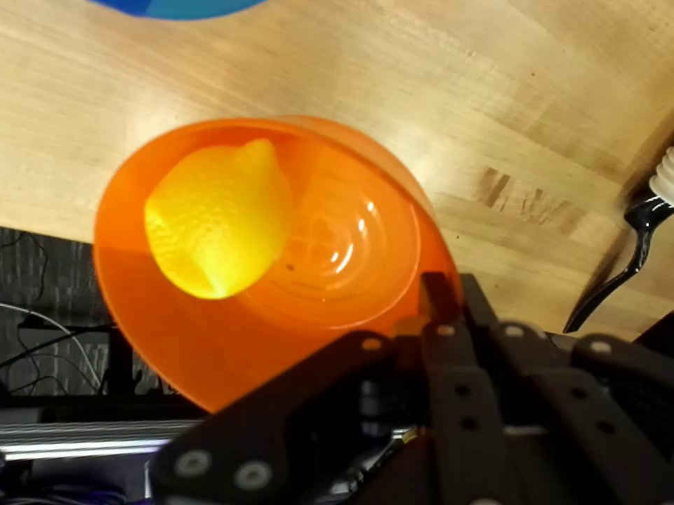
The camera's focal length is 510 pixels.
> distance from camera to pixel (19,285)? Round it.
roughly 139 cm
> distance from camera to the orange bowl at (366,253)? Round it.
roughly 19 cm
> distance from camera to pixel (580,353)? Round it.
roughly 12 cm
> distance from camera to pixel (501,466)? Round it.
roughly 7 cm
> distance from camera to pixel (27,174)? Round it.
roughly 24 cm
